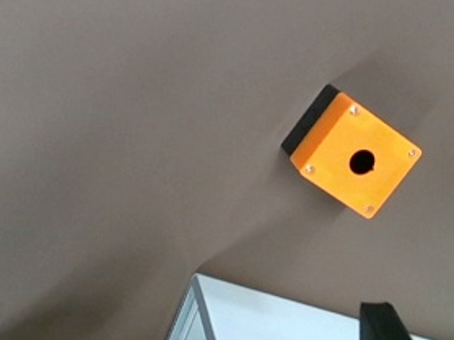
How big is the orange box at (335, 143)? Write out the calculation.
Actual size: about 9.6 cm
Edges: (302, 119), (395, 187)
Size in pixels = sqrt((395 - 302)^2 + (187 - 119)^2) = 115 px
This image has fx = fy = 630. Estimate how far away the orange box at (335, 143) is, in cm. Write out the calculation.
Distance from the camera = focal length * actual size / size in pixels = 630 * 9.6 / 115 = 52.6 cm
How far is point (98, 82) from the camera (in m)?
0.52
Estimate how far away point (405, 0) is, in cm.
54.0
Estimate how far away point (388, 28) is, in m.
0.54
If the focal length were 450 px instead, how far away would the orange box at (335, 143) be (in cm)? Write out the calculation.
Distance from the camera = focal length * actual size / size in pixels = 450 * 9.6 / 115 = 37.6 cm
